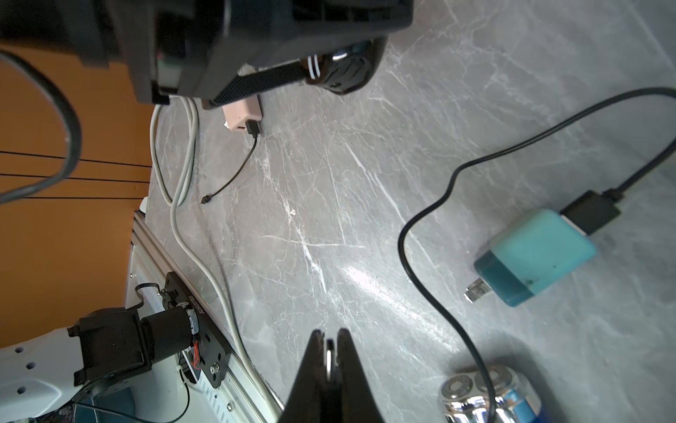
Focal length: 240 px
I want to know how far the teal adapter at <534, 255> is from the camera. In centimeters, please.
~11.5 centimeters
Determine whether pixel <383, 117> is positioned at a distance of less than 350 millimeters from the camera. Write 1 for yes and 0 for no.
1
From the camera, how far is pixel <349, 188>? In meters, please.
~0.220 meters
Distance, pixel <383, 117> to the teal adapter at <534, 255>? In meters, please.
~0.137 meters
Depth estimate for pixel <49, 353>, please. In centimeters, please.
~25.3 centimeters
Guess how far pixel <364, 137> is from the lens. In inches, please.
~8.3 inches
